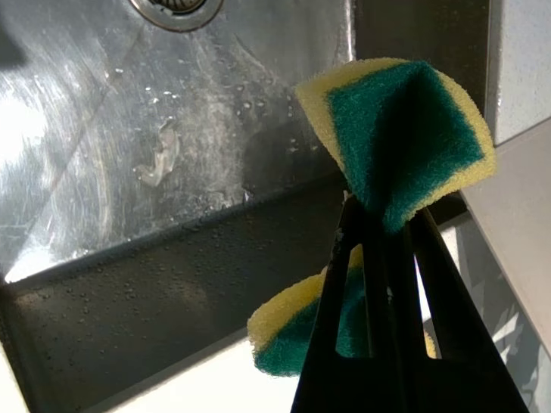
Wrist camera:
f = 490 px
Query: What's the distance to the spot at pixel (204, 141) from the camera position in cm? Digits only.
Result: 57.0
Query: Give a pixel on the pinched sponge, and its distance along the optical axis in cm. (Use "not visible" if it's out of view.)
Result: (400, 138), 11.9 centimetres
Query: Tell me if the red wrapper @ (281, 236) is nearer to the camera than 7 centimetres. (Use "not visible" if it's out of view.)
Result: not visible
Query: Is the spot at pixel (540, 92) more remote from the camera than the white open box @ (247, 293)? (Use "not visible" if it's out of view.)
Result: not visible
